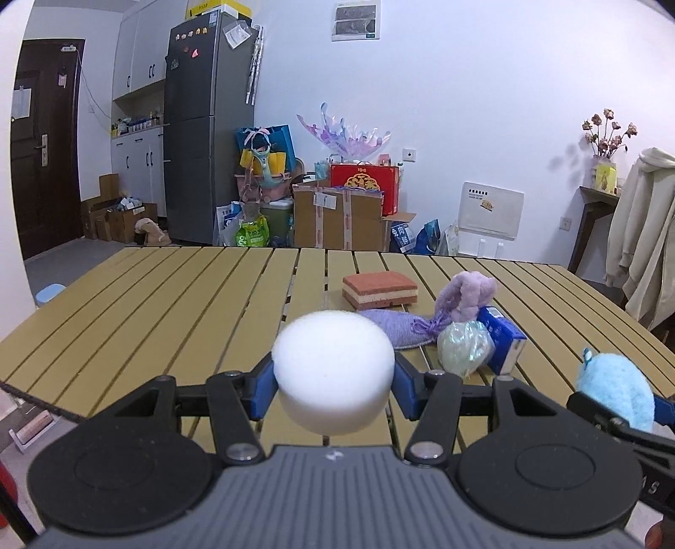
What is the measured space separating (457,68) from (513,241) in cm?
126.6

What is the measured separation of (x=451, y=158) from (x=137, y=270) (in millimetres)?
1983

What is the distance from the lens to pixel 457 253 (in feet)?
6.481

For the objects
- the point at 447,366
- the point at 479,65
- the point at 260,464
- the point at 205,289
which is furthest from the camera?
the point at 479,65

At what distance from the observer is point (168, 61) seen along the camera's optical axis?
172.5 cm

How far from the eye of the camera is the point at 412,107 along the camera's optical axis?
74.00 inches

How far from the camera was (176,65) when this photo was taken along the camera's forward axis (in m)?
1.721

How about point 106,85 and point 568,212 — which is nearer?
point 568,212

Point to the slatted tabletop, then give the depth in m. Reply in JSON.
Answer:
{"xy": [168, 295], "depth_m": 0.475}

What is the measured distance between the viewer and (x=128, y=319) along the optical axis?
396 mm

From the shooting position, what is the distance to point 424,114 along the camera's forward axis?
1869mm

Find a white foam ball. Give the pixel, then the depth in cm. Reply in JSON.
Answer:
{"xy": [333, 368], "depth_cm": 11.5}

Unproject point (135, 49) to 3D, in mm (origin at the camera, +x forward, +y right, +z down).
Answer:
(2026, -2041, -2353)

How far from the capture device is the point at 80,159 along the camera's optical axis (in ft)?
7.433

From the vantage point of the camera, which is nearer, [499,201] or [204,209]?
[499,201]

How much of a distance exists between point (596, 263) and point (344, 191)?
74.75 inches

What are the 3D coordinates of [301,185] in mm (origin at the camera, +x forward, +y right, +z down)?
(1704, -198, -543)

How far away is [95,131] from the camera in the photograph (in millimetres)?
2321

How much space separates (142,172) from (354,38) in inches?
89.11
